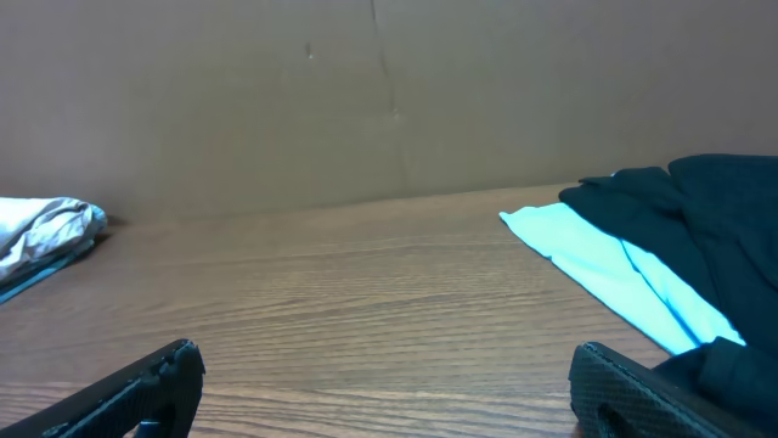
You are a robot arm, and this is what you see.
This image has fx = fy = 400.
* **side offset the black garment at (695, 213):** Right: 31.3 cm.
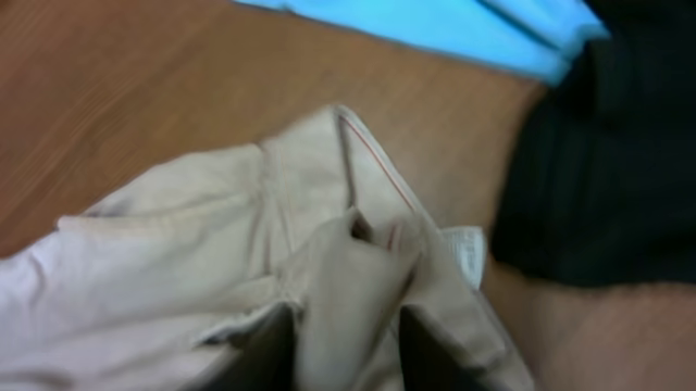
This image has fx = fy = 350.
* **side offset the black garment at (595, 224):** Right: 12.2 cm.
